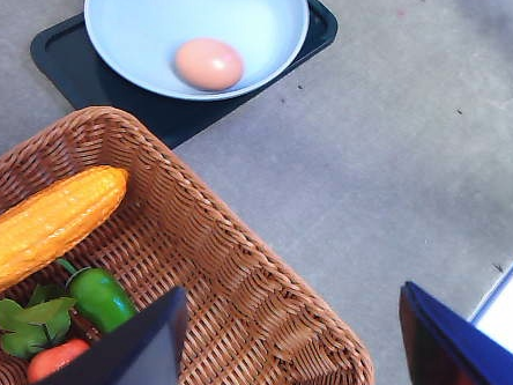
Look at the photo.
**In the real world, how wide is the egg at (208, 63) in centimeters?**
Approximately 6.3 cm

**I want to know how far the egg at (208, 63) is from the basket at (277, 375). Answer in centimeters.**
Approximately 27.0 cm

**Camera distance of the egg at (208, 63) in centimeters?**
Approximately 47.2 cm

